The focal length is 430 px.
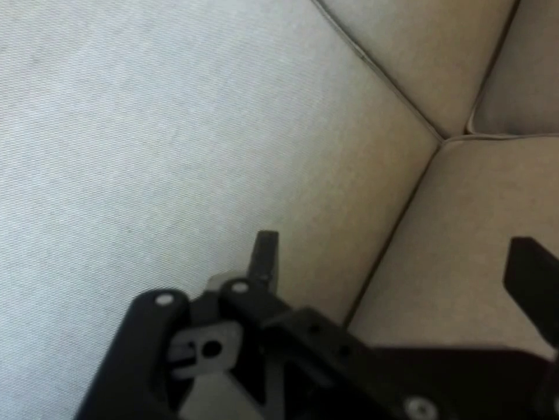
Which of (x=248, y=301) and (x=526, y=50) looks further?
(x=526, y=50)

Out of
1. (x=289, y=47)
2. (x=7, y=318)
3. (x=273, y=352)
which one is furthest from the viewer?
(x=289, y=47)

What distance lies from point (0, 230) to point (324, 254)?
228 millimetres

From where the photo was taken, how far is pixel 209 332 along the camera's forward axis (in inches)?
4.45

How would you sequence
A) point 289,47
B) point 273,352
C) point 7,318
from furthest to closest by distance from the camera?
point 289,47, point 7,318, point 273,352

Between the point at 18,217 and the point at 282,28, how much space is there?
0.233 m

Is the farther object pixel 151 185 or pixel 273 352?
pixel 151 185

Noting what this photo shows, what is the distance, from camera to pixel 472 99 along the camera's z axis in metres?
0.453

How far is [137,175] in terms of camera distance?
0.291 meters

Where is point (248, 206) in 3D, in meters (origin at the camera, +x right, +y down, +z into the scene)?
(-0.023, -0.003, 0.332)

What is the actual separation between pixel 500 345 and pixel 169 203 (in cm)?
24.2

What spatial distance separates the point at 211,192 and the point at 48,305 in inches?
4.89

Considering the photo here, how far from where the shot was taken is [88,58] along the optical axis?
0.897 feet

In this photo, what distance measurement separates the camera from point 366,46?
38.8 cm

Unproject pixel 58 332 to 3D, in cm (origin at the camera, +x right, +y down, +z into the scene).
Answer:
(-13.5, 7.5, 27.1)

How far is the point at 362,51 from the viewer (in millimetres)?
390

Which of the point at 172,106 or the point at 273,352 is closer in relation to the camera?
the point at 273,352

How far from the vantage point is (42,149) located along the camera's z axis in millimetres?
265

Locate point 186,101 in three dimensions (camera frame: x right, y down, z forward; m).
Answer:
(-0.065, -0.077, 0.306)

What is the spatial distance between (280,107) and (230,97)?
0.043m

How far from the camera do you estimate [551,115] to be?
0.376m

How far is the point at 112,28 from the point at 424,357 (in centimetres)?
27.6

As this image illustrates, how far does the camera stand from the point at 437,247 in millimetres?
352
